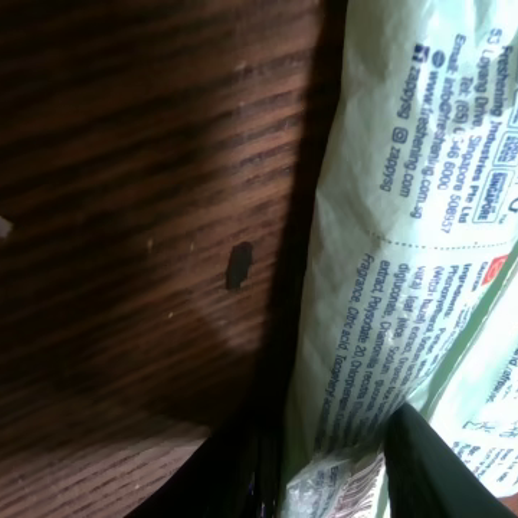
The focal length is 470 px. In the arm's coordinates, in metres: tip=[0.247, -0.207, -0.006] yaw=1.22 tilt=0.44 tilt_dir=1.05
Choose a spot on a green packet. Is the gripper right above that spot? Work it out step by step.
Green packet: at (501, 236)
Spot straight below the gripper: (320, 426)
Error right in the picture: about 0.024 m
Error up in the picture: about 0.046 m
Picture right, in the arm's axes = (cos(yaw), sin(yaw)) = (cos(1.22), sin(1.22)) = (0.344, 0.939)
Picture up, in the arm's axes = (-sin(yaw), cos(yaw)) = (-0.939, 0.344)
Move = error right * picture right + error up * picture up = 0.024 * (0.344, 0.939) + 0.046 * (-0.939, 0.344) = (-0.035, 0.038) m
Goal = tip + move = (0.247, -0.207) + (-0.035, 0.038) = (0.212, -0.169) m
Distance to move = sqrt((-0.035)^2 + 0.038^2) = 0.052 m
Lined up (within 0.02 m)? 0.052 >= 0.02, so no
